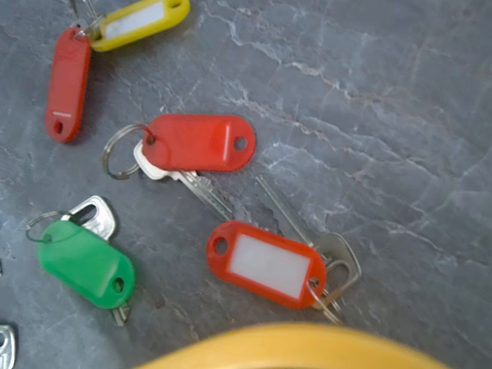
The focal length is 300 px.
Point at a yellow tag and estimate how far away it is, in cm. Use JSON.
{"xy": [155, 13], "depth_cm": 13.1}
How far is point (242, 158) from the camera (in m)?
0.120
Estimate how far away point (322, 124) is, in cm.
11.8
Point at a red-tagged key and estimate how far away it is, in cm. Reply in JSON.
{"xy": [258, 260], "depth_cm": 11.5}
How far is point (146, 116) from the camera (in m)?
0.133
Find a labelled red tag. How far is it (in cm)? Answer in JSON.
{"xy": [73, 51], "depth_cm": 13.3}
